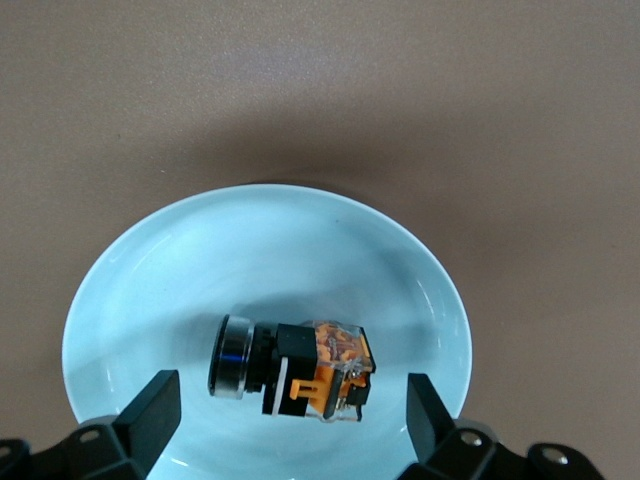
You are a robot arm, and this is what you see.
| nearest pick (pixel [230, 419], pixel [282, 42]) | Pixel [282, 42] |
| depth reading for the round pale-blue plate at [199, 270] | 17.8 cm |
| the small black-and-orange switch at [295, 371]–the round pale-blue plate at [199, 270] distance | 6.4 cm |
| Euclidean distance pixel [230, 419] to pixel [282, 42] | 18.5 cm |
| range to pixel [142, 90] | 15.5 cm |
